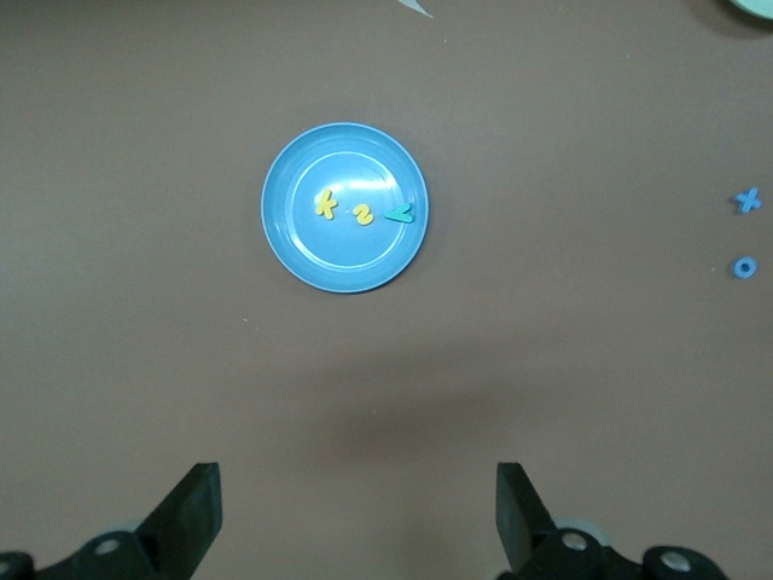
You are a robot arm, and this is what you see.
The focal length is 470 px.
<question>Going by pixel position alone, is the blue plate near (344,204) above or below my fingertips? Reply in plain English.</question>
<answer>The blue plate near (344,204) appears above the fingertips in the image.</answer>
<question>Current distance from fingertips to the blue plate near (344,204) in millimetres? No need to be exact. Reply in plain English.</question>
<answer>From the fingertips, the distance to the blue plate near (344,204) comes to 442 millimeters.</answer>
